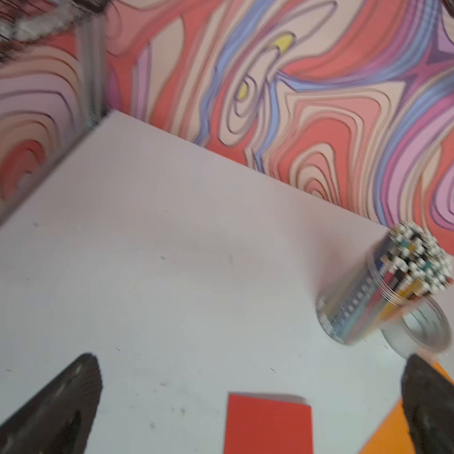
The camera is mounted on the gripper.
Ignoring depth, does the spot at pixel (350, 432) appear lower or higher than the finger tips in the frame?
Lower
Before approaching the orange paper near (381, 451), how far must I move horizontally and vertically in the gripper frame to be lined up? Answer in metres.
Right by 0.168 m / down by 0.345 m
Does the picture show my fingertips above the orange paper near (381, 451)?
Yes
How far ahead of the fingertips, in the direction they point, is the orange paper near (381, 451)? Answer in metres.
0.143 m
